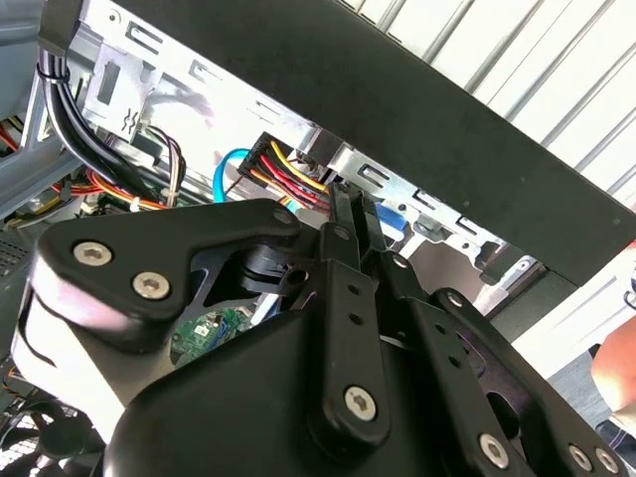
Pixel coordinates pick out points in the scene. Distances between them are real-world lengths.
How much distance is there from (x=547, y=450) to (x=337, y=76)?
0.378 feet

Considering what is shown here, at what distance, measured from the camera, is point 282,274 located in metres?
0.11

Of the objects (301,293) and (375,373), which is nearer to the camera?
(375,373)

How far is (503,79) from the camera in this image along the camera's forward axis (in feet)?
0.95

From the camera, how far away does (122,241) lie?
0.248 ft

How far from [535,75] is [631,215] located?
0.601 ft

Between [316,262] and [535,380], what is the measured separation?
61 mm

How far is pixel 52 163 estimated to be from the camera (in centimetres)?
24.8

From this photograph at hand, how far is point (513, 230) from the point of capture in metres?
0.15

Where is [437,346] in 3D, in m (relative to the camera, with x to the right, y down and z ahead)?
(0.027, 0.024, 0.086)

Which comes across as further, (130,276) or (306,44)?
(306,44)

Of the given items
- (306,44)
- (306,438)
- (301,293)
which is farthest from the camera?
(306,44)

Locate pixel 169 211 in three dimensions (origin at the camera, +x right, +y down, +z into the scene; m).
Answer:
(-0.034, -0.006, 0.090)

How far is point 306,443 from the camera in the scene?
60 mm

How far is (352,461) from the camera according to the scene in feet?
0.20

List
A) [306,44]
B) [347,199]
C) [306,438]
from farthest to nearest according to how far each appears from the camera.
[347,199]
[306,44]
[306,438]

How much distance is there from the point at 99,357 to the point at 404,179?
0.12m

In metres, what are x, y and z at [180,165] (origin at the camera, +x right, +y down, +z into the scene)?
(-0.094, -0.049, 0.271)

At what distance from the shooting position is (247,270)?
0.11m

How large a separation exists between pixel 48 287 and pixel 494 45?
1.018 ft

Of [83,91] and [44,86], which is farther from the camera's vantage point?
[83,91]

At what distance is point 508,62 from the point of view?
284 mm

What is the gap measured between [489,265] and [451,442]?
118 millimetres
